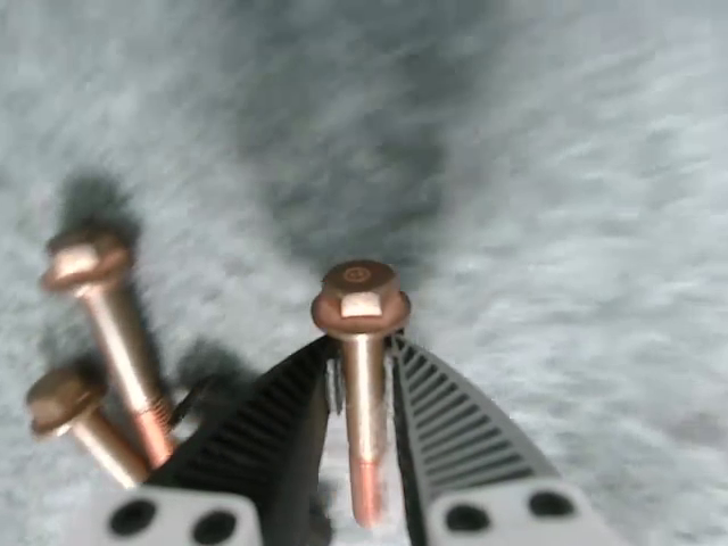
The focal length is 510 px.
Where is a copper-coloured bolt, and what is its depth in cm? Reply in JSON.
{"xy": [64, 400], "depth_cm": 12.9}
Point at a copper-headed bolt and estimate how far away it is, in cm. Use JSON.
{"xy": [360, 306], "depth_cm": 10.1}
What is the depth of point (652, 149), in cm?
12.1
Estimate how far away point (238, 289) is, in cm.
13.3
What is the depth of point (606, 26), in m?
0.110
